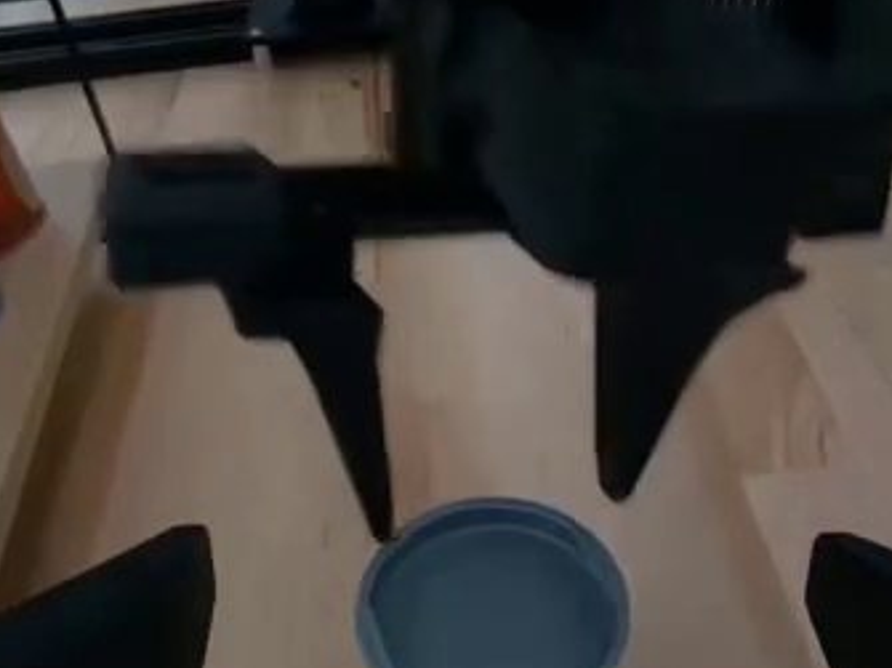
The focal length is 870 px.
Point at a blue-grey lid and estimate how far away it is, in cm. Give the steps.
Location: (491, 594)
Opposite edges: (358, 614), (627, 614)
Size in the image = 627 - 358 = 269 px
True size: about 6.6 cm
Distance from the camera = focal length * true size / size in the image = 870 * 6.6 / 269 = 21.3 cm
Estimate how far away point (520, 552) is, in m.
0.229
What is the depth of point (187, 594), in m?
0.095
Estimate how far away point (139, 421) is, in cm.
38.4
